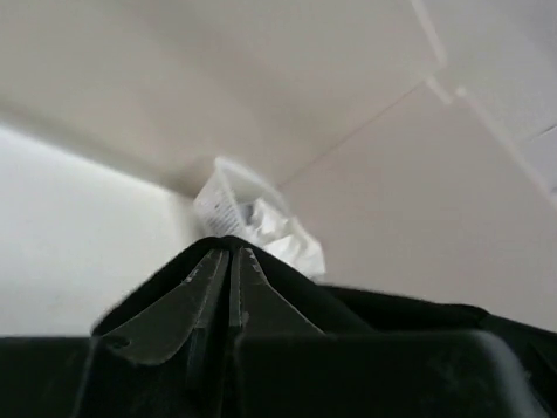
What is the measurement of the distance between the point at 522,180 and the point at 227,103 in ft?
1.734

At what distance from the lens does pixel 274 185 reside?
1060 mm

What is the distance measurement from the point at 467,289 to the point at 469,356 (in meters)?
0.859

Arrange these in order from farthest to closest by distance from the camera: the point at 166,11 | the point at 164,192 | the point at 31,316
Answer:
1. the point at 164,192
2. the point at 166,11
3. the point at 31,316

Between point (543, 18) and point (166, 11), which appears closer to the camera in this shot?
point (166, 11)

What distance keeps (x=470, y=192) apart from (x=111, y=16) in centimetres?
66.9

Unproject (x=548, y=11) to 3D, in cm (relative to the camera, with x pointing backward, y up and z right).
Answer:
(-94.4, 39.5, 53.8)

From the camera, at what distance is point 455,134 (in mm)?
894

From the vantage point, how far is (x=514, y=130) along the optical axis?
52.17 inches

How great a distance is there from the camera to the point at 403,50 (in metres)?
0.845

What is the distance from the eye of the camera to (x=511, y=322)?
334 mm

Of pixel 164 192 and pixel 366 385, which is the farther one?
pixel 164 192

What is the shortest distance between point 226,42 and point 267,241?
39.5 cm

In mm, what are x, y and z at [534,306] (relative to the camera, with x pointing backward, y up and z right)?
(-766, -157, 413)

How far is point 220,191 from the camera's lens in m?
0.861

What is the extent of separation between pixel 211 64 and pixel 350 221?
44.7cm

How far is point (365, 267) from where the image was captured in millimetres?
924

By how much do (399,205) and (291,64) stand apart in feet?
1.160

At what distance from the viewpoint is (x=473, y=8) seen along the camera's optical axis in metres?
0.849

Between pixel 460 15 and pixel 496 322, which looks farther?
pixel 460 15

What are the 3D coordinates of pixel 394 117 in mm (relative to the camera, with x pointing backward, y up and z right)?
(-962, 189, 239)

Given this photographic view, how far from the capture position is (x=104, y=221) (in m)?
0.656

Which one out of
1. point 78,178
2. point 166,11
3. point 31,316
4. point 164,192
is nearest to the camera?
point 31,316
